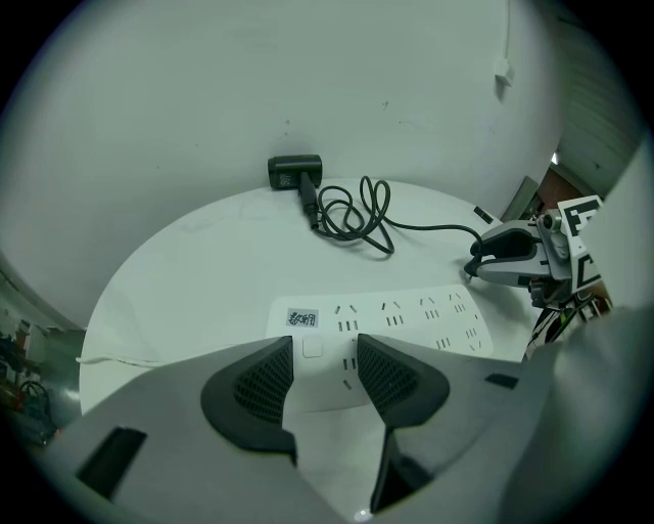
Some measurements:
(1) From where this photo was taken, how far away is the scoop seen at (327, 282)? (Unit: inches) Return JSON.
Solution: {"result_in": null}
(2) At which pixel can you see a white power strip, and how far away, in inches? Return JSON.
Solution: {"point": [410, 317], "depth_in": 4.5}
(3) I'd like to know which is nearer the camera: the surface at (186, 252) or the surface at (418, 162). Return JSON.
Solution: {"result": "surface at (186, 252)"}
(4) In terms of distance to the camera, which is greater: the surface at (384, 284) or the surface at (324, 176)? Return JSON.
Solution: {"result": "surface at (324, 176)"}
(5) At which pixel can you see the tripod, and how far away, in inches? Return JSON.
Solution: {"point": null, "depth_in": null}
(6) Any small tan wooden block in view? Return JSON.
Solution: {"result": false}
